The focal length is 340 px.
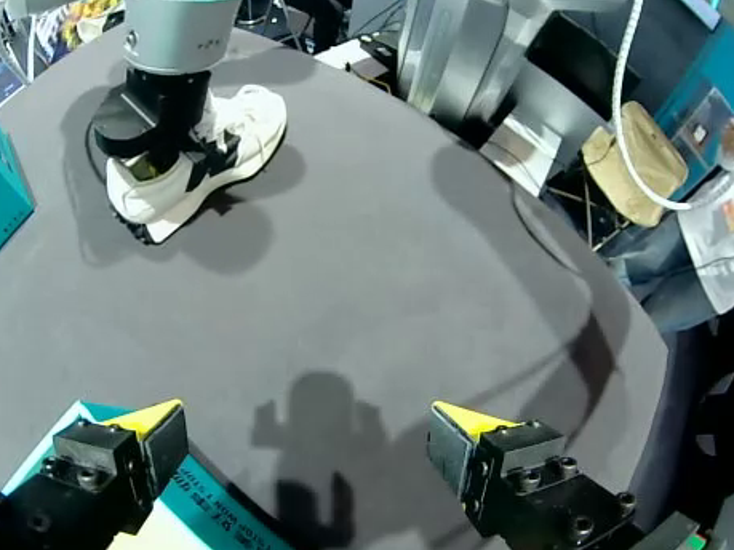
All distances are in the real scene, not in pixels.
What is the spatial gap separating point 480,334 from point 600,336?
9.49 inches

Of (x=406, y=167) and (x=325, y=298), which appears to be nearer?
(x=325, y=298)

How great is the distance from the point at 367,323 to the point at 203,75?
0.32 m

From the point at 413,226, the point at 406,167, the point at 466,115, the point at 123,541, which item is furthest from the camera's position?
the point at 466,115

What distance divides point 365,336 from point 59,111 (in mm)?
791

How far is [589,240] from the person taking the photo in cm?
152.4

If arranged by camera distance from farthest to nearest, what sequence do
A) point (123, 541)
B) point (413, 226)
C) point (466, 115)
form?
1. point (466, 115)
2. point (413, 226)
3. point (123, 541)

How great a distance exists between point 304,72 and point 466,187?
37.5cm

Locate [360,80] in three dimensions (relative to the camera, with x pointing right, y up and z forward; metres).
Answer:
(-0.002, 0.374, 0.576)

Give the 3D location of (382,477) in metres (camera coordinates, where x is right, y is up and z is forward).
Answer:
(0.023, -0.214, 0.315)

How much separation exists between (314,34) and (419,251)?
5.664ft

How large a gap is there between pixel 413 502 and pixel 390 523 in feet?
0.11

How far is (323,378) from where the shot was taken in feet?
1.14

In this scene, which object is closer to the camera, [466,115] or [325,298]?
[325,298]

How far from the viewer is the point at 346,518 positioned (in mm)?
288

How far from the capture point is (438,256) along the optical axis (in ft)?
1.44

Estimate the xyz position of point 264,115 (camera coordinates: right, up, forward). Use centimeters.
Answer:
(-13.6, 22.4, 42.0)

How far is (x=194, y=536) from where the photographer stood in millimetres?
150

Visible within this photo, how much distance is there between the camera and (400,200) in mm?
466

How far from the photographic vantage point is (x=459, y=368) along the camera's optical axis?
38.2 cm

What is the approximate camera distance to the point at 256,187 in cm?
43.2

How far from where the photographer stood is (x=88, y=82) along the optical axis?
0.49 metres
